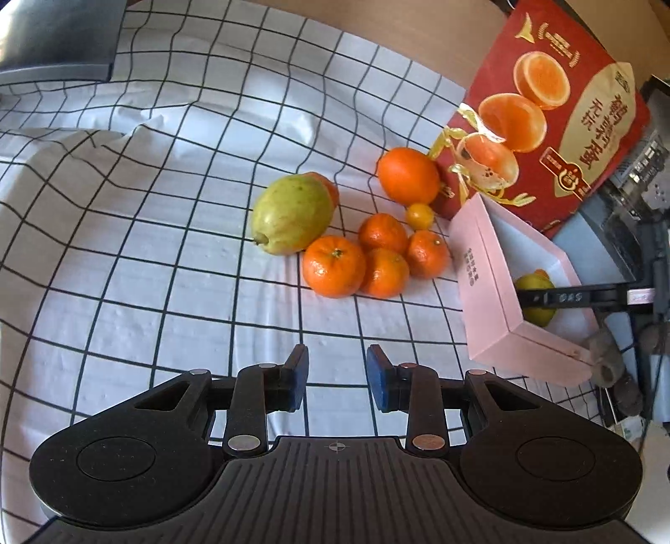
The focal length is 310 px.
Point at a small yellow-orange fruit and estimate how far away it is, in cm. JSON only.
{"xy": [420, 216], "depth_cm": 33.5}
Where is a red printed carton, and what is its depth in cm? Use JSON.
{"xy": [557, 113], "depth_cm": 26.7}
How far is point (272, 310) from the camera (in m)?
0.216
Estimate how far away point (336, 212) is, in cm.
31.5
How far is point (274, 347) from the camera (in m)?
0.199
